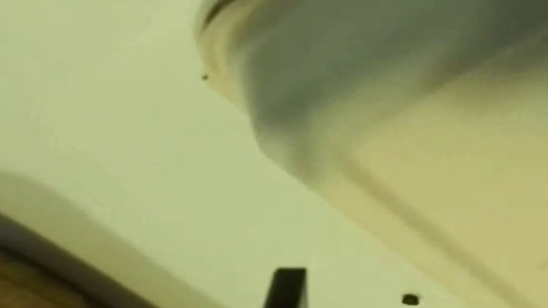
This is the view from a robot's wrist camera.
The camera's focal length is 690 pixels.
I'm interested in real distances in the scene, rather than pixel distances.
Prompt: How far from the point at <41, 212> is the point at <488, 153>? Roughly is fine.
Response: About 11 inches apart.

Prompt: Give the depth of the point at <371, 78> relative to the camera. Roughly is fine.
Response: 7 inches.

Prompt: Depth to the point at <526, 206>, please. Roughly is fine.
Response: About 7 inches from the camera.

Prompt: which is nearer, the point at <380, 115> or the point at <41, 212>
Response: It looks like the point at <380, 115> is nearer.

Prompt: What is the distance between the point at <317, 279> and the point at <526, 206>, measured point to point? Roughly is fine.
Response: Best guess: 8 inches.

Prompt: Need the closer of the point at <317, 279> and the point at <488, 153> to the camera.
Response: That's the point at <488, 153>.

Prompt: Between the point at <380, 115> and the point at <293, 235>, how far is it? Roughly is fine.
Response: My estimate is 7 inches.

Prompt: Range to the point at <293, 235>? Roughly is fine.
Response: About 14 inches.

